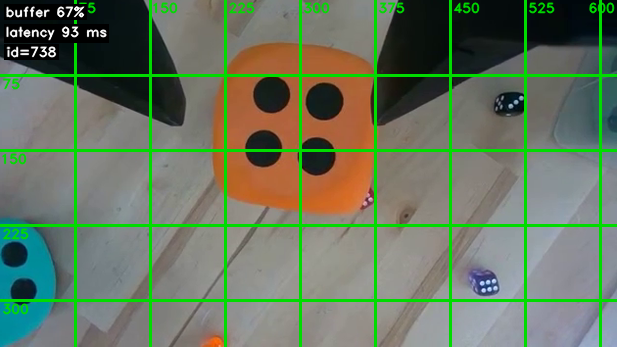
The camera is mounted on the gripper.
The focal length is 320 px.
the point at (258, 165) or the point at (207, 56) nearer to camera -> the point at (258, 165)
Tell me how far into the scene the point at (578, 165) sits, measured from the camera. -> 22 cm
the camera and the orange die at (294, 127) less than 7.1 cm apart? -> no
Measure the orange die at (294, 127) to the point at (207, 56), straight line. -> 12 cm
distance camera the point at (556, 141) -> 22 cm
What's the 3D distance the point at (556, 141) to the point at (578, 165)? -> 2 cm
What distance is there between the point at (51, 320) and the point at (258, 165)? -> 22 cm
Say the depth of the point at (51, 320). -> 23 cm
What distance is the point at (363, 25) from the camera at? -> 22 cm
